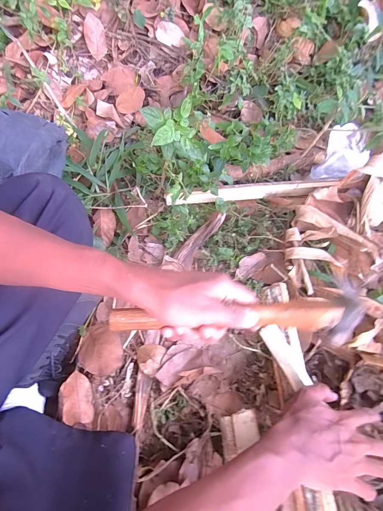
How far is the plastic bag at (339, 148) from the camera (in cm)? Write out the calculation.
Opposite edges: (352, 122), (323, 179)
Real size ≈ 14.3 cm
Size in the image = √((352 - 323)² + (179 - 122)²) = 64 px
Focal length ≈ 270 px
Distance from the camera = focal length · real size / size in the image = 270 · 14.3 / 64 = 60.3 cm
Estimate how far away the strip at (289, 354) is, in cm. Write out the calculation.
Opposite edges: (271, 325), (307, 386)
Real size ≈ 10.7 cm
Size in the image = √((307 - 271)² + (386 - 325)²) = 71 px
Distance from the camera = focal length · real size / size in the image = 270 · 10.7 / 71 = 40.7 cm
